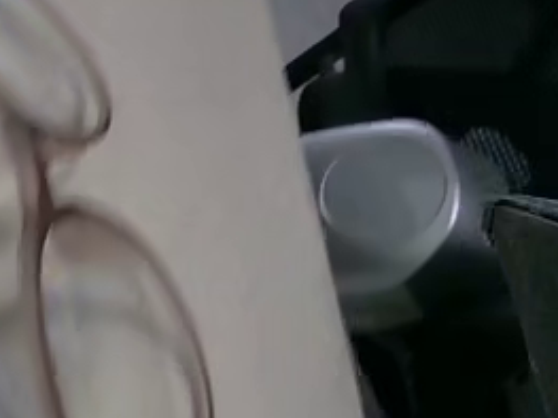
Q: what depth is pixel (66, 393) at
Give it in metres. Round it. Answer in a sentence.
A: The range from the camera to pixel (66, 393) is 0.13 metres.
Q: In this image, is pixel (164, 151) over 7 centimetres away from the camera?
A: yes
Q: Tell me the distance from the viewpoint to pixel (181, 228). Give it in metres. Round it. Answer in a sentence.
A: Looking through the camera, pixel (181, 228) is about 0.16 metres away.
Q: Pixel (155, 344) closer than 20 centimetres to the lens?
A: yes
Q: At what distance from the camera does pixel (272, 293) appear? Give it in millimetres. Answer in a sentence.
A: Along the camera's viewing axis, pixel (272, 293) is 164 millimetres out.
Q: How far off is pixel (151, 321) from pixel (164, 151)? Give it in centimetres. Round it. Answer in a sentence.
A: The actual distance between pixel (164, 151) and pixel (151, 321) is close to 4 centimetres.
